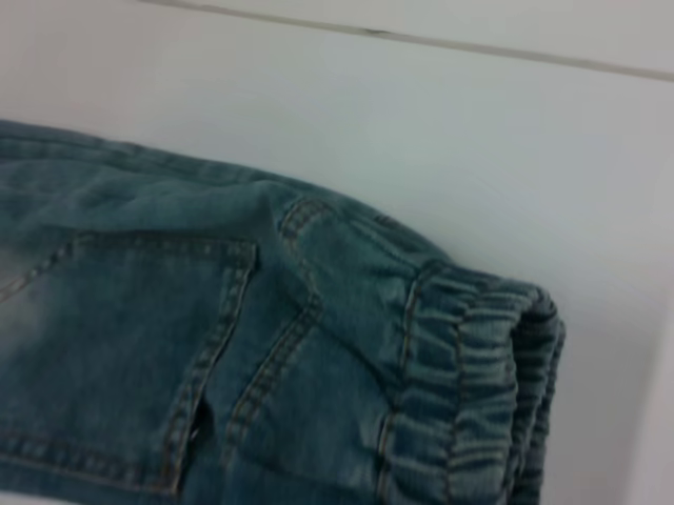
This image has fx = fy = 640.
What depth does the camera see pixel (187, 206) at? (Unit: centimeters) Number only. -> 31.5
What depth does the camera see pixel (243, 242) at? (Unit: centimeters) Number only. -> 30.8
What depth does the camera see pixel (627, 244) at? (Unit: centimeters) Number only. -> 28.4
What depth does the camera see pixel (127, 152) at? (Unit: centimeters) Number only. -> 36.6
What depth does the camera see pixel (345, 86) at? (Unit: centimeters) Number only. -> 35.6
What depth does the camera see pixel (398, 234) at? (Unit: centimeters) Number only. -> 29.7
